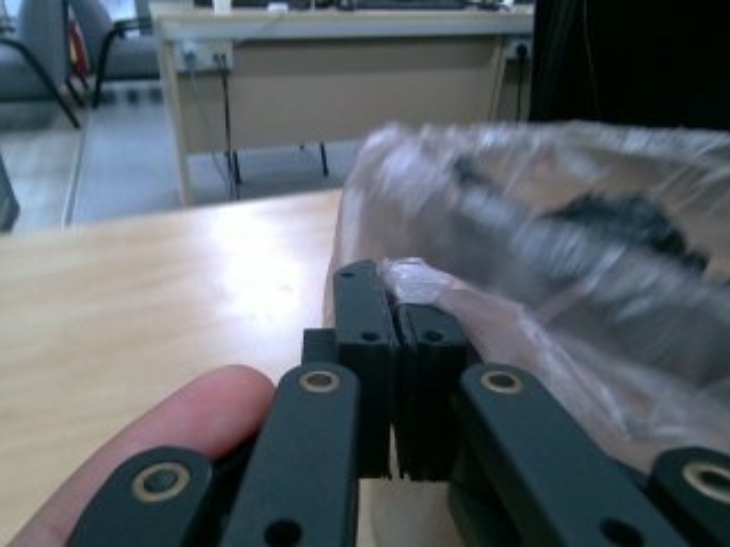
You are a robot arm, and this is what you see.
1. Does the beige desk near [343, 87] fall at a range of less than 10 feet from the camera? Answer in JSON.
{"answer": true}
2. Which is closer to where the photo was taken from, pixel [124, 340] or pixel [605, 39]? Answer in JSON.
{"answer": "pixel [124, 340]"}
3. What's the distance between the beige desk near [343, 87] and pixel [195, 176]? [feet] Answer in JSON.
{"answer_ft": 3.0}
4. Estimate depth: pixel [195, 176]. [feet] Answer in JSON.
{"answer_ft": 7.3}
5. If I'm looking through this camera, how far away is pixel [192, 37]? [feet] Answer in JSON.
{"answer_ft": 4.6}
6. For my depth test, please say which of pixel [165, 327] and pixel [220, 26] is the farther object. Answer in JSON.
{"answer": "pixel [220, 26]"}
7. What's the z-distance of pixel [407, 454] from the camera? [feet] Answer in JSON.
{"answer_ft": 0.3}
